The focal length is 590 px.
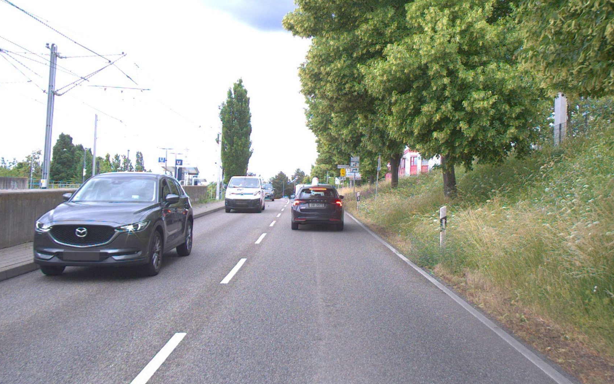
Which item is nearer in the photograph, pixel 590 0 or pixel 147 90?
pixel 590 0

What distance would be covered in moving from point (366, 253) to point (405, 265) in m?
2.09

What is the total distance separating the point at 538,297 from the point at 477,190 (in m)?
10.9

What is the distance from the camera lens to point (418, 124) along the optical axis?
15.3m

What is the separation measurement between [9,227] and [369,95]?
1061cm

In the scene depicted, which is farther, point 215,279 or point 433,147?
point 433,147

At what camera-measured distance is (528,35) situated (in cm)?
785

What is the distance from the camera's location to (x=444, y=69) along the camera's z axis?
48.3 ft

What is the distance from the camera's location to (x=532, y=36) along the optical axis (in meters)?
7.96

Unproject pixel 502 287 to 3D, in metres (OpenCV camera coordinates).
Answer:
(2.91, 1.35, 8.63)

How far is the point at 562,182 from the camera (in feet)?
43.3

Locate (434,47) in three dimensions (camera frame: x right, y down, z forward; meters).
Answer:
(3.39, -3.66, 15.43)

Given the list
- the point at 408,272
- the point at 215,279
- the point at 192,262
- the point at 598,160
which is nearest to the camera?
the point at 215,279

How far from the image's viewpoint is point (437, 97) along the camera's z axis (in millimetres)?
15455

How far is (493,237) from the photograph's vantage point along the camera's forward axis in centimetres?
951

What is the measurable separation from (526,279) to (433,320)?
7.14 feet

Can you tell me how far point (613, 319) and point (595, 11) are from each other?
9.35 feet

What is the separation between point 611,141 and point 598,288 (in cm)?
205

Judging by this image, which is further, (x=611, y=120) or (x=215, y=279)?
(x=215, y=279)

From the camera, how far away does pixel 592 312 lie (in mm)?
6239

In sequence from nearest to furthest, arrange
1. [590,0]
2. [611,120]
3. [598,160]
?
[590,0], [611,120], [598,160]

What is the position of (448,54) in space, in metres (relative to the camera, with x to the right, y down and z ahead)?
(3.60, -3.33, 14.82)

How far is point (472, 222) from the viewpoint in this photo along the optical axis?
11436 mm
